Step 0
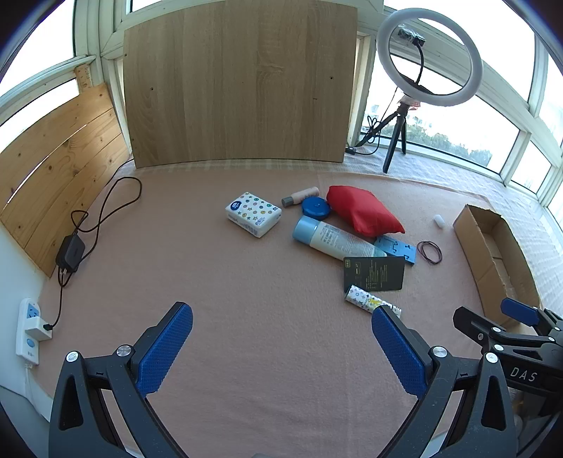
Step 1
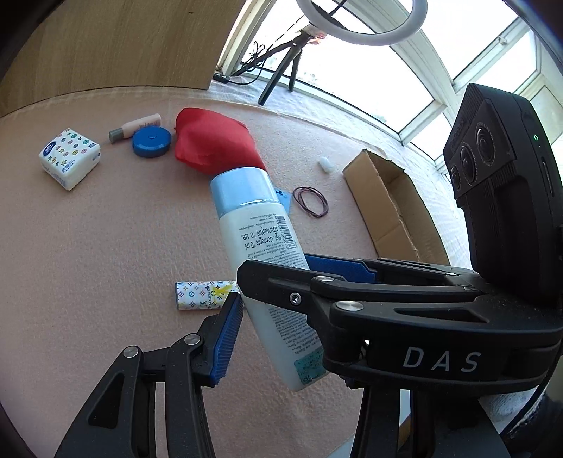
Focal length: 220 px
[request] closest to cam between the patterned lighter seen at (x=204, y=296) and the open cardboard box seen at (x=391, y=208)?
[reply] the patterned lighter
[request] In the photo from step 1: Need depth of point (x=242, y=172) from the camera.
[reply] 12.8 cm
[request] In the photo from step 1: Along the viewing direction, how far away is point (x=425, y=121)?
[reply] 74.1 cm
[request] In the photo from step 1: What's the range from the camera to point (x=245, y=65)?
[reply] 36.3 cm
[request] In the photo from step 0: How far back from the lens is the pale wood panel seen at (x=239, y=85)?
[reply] 36.5 cm
